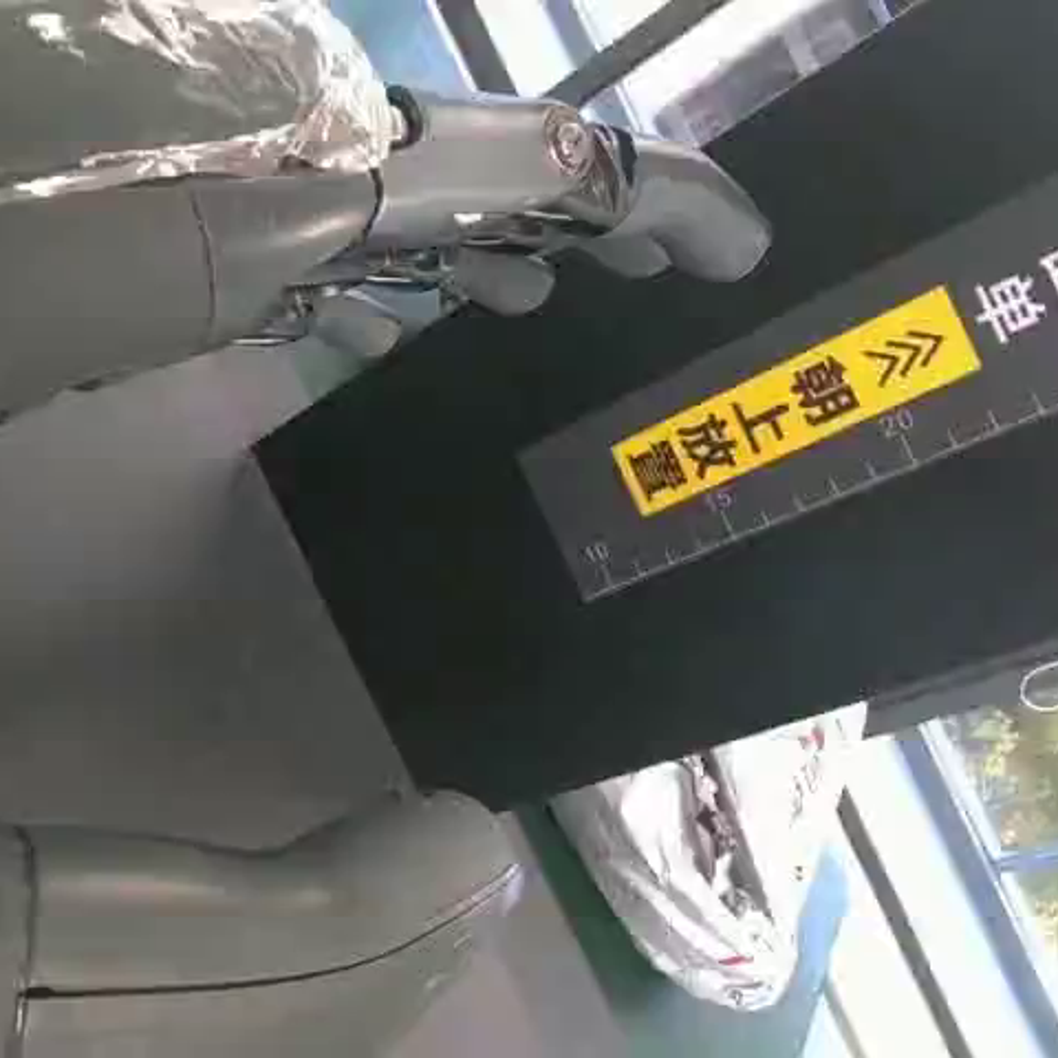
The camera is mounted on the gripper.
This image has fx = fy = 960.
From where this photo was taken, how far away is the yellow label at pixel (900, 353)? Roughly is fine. 23 centimetres.
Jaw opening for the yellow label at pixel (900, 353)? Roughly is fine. 2 centimetres.
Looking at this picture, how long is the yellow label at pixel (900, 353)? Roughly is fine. 9 centimetres.
